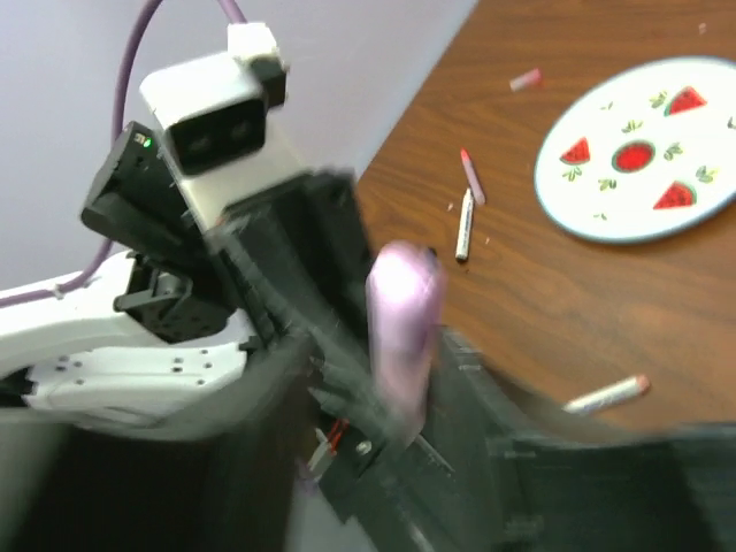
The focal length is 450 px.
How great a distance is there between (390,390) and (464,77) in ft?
2.081

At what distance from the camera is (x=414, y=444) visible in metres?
0.487

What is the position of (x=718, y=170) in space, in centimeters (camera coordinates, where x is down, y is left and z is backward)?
(-9.8, -29.7, -38.9)

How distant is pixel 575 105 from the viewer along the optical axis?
1.658ft

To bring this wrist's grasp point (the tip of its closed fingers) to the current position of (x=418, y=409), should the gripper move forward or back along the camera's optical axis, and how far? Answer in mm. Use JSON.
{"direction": "forward", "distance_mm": 44}

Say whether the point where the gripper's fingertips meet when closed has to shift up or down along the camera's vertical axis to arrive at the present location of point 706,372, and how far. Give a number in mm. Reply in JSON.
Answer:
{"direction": "down", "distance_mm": 51}

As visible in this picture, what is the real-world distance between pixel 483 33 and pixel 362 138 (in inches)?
9.89

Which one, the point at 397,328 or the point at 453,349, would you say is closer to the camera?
the point at 453,349

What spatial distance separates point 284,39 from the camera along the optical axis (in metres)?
0.652

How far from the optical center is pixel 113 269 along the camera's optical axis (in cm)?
33.9

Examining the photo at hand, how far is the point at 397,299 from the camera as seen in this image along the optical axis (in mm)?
140

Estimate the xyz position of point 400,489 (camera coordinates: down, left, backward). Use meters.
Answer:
(0.215, -0.025, -0.469)

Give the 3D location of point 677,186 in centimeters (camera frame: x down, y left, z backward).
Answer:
(-8.8, -27.4, -40.7)

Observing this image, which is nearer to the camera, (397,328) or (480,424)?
(480,424)

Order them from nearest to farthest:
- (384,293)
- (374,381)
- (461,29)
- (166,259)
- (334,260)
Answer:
(384,293) < (374,381) < (334,260) < (166,259) < (461,29)

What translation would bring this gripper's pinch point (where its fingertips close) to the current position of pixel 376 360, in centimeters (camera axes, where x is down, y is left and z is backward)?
(1.3, -0.1, -3.4)

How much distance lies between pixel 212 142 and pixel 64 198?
20.52 inches

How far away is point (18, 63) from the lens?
1.676 ft

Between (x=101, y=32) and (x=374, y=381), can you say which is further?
(x=101, y=32)

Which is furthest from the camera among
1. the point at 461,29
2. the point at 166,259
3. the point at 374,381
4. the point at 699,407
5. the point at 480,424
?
the point at 461,29

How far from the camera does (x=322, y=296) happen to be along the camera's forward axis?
0.749ft

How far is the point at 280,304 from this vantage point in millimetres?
198

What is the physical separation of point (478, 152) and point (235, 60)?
0.472 meters

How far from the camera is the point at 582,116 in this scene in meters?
0.504

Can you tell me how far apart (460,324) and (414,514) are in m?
0.202

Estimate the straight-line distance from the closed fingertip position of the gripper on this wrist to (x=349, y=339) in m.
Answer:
0.051

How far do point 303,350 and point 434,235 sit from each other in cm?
49.4
